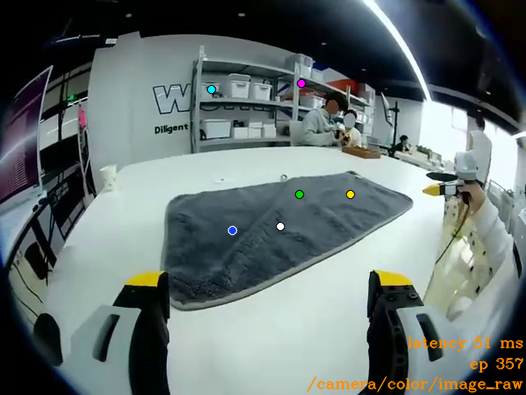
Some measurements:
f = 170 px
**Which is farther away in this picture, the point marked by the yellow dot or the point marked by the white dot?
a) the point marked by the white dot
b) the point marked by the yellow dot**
b) the point marked by the yellow dot

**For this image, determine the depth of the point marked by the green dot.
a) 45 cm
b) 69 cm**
a) 45 cm

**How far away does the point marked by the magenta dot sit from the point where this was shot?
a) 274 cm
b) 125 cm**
a) 274 cm

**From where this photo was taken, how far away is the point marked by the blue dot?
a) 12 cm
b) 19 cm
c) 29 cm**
c) 29 cm

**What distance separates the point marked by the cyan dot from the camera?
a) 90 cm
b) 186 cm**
b) 186 cm

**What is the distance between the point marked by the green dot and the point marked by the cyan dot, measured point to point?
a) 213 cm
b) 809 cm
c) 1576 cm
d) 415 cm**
a) 213 cm

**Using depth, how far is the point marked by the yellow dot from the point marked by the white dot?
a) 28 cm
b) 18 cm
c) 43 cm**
a) 28 cm

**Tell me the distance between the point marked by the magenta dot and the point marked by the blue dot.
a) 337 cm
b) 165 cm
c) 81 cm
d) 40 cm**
a) 337 cm

